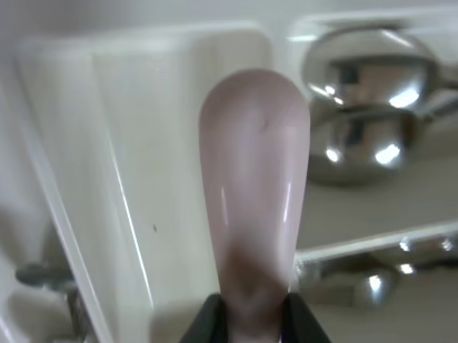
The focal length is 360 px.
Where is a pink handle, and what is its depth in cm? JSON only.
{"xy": [255, 108], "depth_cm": 7.2}
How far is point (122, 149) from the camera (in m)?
0.17
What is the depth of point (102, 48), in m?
0.15
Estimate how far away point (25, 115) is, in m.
0.15
